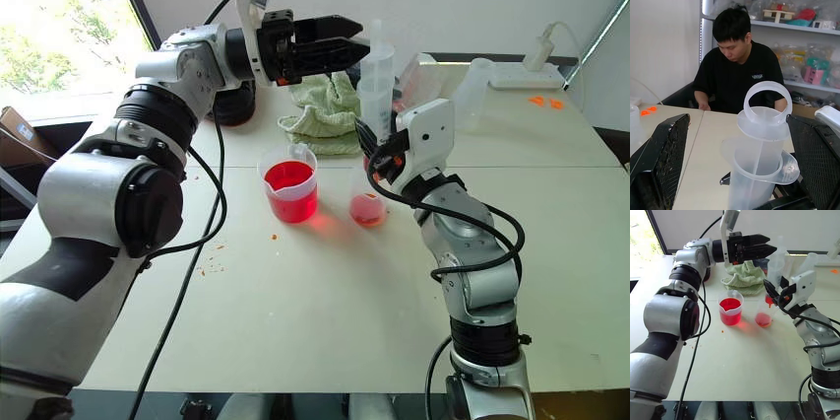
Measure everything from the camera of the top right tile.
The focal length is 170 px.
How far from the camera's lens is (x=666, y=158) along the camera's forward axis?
66 mm

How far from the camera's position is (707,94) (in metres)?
1.07

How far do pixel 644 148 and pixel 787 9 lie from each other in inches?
67.37

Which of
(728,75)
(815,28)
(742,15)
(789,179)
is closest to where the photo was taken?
(789,179)

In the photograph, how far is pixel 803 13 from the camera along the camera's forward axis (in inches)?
58.52

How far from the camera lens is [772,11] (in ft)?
4.73

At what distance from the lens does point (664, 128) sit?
0.07 metres

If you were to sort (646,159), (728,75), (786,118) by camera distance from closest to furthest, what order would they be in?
(646,159), (786,118), (728,75)

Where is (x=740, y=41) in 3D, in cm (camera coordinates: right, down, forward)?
(2.5, -30.7, 84.5)

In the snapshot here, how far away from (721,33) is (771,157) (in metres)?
0.78

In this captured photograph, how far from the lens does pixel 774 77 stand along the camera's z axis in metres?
1.00

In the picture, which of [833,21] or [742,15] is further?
[833,21]

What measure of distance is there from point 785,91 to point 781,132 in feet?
0.11

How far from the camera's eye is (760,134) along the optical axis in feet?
0.41

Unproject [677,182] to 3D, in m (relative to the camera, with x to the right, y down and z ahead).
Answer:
(-0.027, 0.036, 0.077)

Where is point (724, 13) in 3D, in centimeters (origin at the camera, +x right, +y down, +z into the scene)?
(-4.9, -42.6, 79.8)

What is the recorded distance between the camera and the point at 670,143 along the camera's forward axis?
2.78 inches

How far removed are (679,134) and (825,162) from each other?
64 mm

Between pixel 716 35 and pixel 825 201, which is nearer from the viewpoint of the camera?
pixel 825 201

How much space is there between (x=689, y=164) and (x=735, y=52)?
1.996 feet

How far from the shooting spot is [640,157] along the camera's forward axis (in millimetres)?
60

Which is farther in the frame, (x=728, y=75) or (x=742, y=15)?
(x=728, y=75)

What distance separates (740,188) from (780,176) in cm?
3.4
